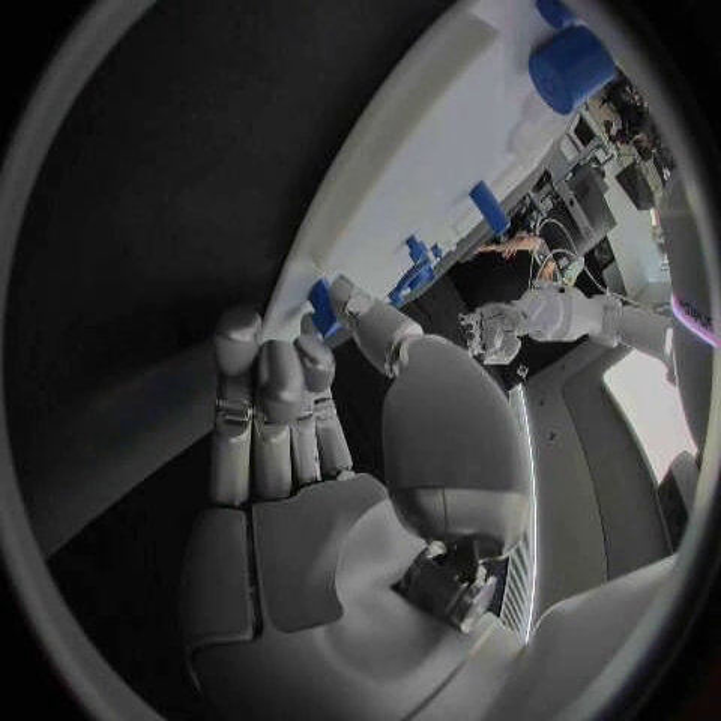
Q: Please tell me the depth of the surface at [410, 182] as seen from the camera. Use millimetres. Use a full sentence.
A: From the viewpoint of this photo, the surface at [410, 182] is 70 millimeters away.
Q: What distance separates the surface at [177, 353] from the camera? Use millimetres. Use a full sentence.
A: The estimated depth of the surface at [177, 353] from the camera is 81 millimeters.
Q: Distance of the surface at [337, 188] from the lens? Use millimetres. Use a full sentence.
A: The surface at [337, 188] sits 64 millimeters from the camera.
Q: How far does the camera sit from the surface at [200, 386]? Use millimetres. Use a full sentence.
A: The surface at [200, 386] sits 124 millimeters from the camera.
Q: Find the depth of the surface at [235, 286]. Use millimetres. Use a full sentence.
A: The distance from the camera to the surface at [235, 286] is 81 millimeters.
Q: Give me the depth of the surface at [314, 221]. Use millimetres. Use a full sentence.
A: From the lens, the surface at [314, 221] is about 75 millimeters away.
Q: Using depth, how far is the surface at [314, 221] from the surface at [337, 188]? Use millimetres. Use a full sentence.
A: The surface at [314, 221] and the surface at [337, 188] sit about 15 millimeters from each other.
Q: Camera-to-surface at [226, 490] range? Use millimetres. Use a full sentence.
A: In camera coordinates, the surface at [226, 490] has a depth of 68 millimeters.
